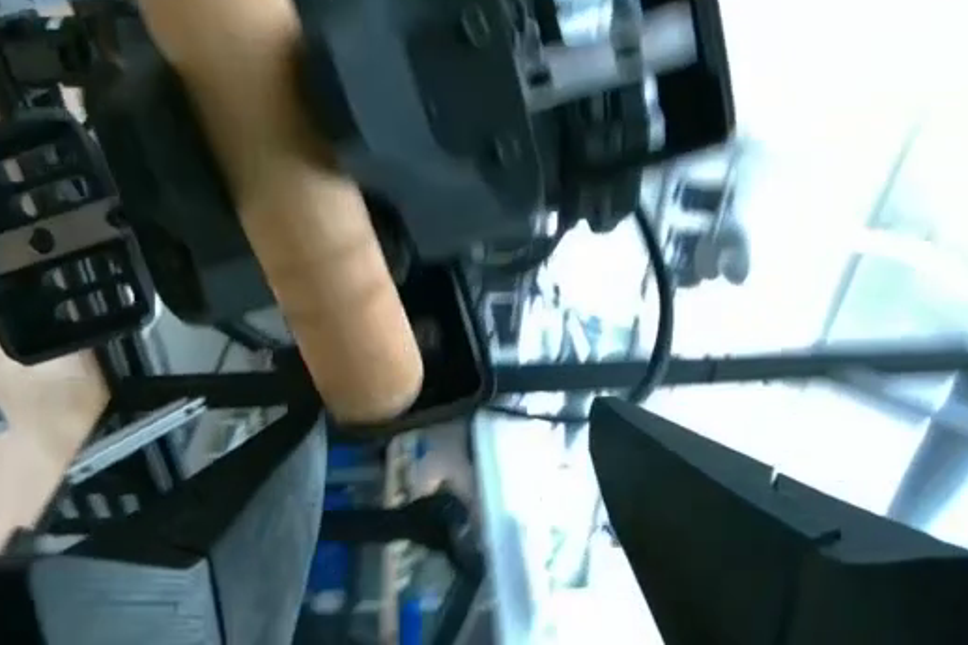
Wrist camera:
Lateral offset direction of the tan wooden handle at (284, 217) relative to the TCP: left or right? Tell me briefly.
The tan wooden handle at (284, 217) is positioned to the gripper's left.

